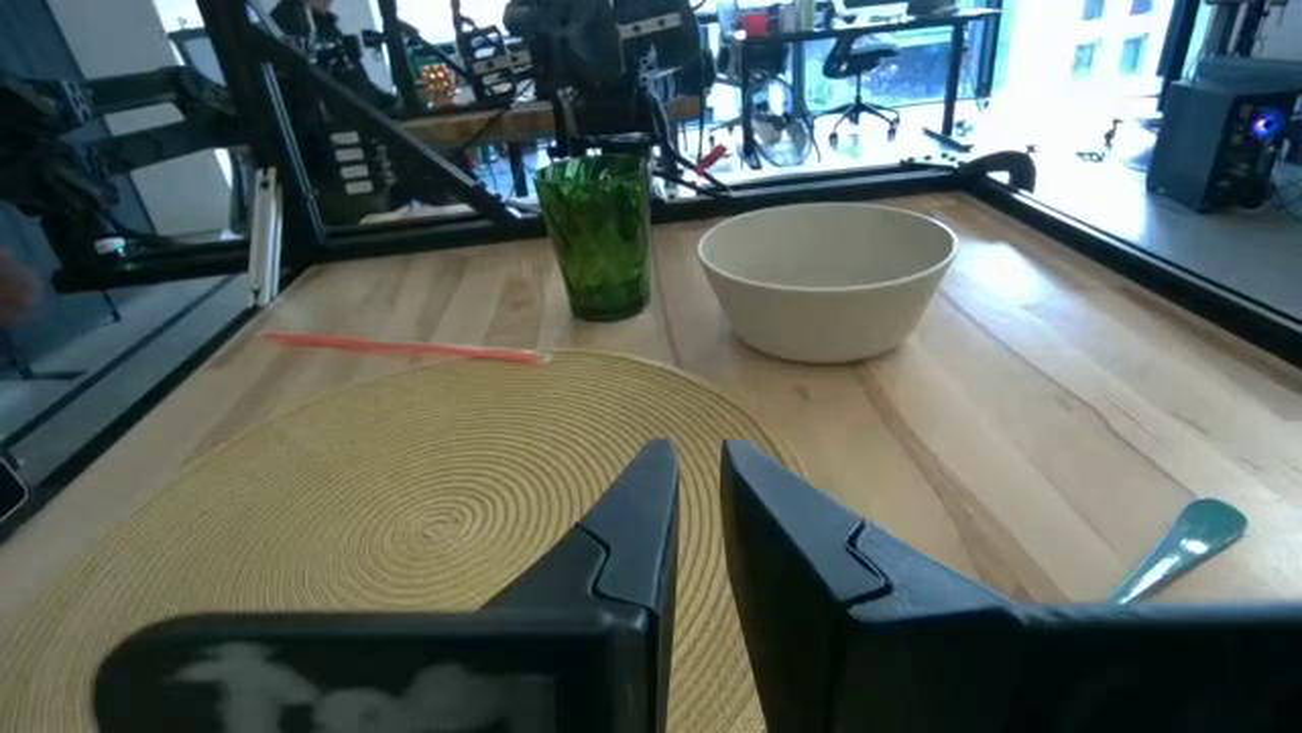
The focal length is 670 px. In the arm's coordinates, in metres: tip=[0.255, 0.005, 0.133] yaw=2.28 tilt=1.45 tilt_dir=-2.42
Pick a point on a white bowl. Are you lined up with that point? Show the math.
White bowl: at (824, 271)
Where the gripper would land if lowered vertically: below the image
Gap right in the image ≈ 0.110 m
Gap up in the image ≈ 0.400 m
Image right, in the arm's axes = (cos(yaw), sin(yaw)) = (cos(2.28), sin(2.28)) = (-0.651, 0.759)
Image up, in the arm's axes = (-sin(yaw), cos(yaw)) = (-0.759, -0.651)
Move = gap right × image right + gap up × image up = 0.110 × (-0.651, 0.759) + 0.400 × (-0.759, -0.651) = (-0.375, -0.177) m
New position = tip + move = (0.255, 0.005) + (-0.375, -0.177) = (-0.120, -0.172) m
Distance to move = √((-0.375)² + (-0.177)²) = 0.415 m
Lined up (within 0.02 m)? 0.415 ≥ 0.02, so no
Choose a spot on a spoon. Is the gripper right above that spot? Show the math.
Spoon: at (1209, 526)
Where the gripper would land if lowered vertically: below the image
Gap right in the image ≈ 0.210 m
Gap up in the image ≈ 0.128 m
Image right, in the arm's axes = (cos(yaw), sin(yaw)) = (cos(2.28), sin(2.28)) = (-0.651, 0.759)
Image up, in the arm's axes = (-sin(yaw), cos(yaw)) = (-0.759, -0.651)
Move = gap right × image right + gap up × image up = 0.210 × (-0.651, 0.759) + 0.128 × (-0.759, -0.651) = (-0.234, 0.076) m
New position = tip + move = (0.255, 0.005) + (-0.234, 0.076) = (0.021, 0.081) m
Distance to move = √((-0.234)² + 0.076²) = 0.246 m
Lined up (within 0.02 m)? 0.246 ≥ 0.02, so no
